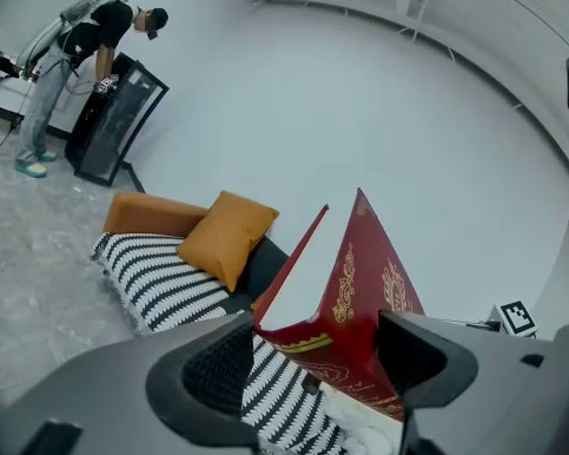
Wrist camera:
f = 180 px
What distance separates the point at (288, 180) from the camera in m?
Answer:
1.102
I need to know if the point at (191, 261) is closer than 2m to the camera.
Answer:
yes
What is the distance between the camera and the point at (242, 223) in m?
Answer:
0.942
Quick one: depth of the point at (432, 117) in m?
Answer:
0.783
